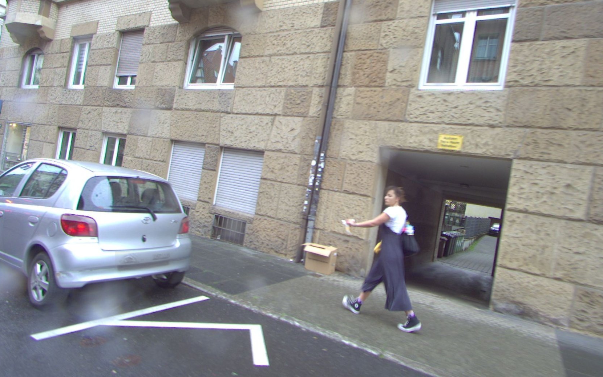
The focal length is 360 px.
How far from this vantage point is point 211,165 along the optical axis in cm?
886

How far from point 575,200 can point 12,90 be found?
778 inches

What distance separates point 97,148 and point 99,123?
776 millimetres

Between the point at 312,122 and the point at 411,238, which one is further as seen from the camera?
the point at 312,122

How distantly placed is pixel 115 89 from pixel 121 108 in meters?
1.12

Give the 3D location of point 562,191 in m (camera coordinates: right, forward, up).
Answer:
(3.77, 5.04, -0.04)

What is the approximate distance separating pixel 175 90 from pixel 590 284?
9733 millimetres

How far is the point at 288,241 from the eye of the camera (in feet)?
24.5

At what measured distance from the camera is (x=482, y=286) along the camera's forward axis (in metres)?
10.2

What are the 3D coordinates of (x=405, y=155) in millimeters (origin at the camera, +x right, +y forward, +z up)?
(2080, 7109, 642)

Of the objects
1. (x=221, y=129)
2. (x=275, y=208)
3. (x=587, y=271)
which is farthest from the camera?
(x=221, y=129)

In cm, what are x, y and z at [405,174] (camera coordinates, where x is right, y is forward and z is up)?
(296, 1006, 39)

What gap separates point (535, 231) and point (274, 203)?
191 inches

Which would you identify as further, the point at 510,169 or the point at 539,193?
the point at 510,169

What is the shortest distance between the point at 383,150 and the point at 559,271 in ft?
10.9

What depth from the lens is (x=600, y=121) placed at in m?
4.85

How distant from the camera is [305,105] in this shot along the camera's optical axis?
24.8ft

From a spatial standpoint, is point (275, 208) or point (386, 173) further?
point (275, 208)

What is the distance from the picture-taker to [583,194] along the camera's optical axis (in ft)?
16.1

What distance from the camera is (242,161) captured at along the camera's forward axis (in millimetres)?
8525

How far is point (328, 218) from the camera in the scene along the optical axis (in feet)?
23.0

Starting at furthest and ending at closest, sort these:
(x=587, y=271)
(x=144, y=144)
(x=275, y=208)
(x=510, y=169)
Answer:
(x=144, y=144) > (x=275, y=208) > (x=510, y=169) > (x=587, y=271)

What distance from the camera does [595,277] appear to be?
4733 mm
